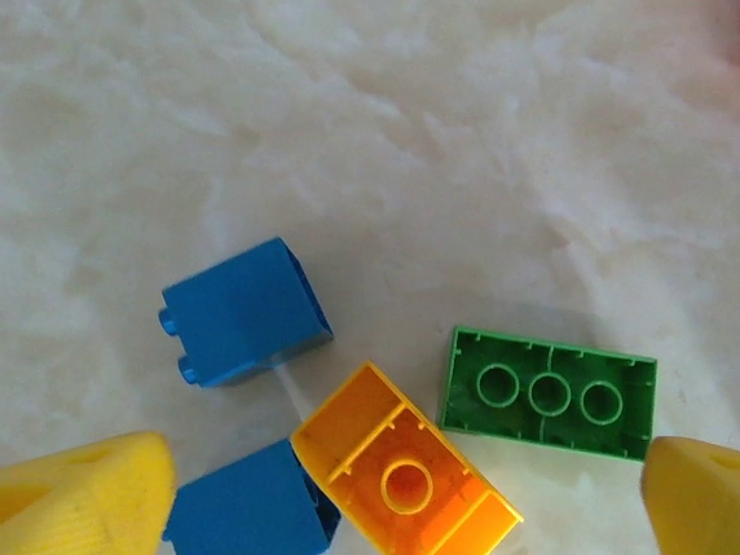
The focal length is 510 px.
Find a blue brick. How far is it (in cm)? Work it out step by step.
Position in the image: (241, 316)
Edges: (215, 265), (263, 367)
Size in pixels = √((263 − 215)² + (367 − 265)²) = 113 px
Real size ≈ 3.3 cm
Distance from the camera = focal length × real size ÷ size in pixels = 510 × 3.3 ÷ 113 = 14.9 cm
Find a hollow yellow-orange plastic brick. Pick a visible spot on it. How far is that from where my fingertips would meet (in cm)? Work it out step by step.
Where the fingertips would meet: at (408, 460), depth ≈ 9.4 cm
Hollow yellow-orange plastic brick: at (379, 458), depth ≈ 13.4 cm
Ahead = object depth − fingertip depth = 13.4 − 9.4 = 4.0 cm
Right of the fingertips ≈ -0.7 cm
Down from the fingertips ≈ 1.4 cm
Straight-line distance = √(ahead² + right² + down²) = √(4.0² + (-0.7)² + 1.4²) = 4.3 cm
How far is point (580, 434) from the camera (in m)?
0.158
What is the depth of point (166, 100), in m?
0.197
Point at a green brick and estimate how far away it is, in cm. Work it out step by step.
Position in the image: (551, 393)
Edges: (448, 377), (652, 410)
Size in pixels = √((652 − 448)² + (410 − 377)²) = 207 px
Real size ≈ 6.2 cm
Distance from the camera = focal length × real size ÷ size in pixels = 510 × 6.2 ÷ 207 = 15.3 cm
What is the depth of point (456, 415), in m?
0.157
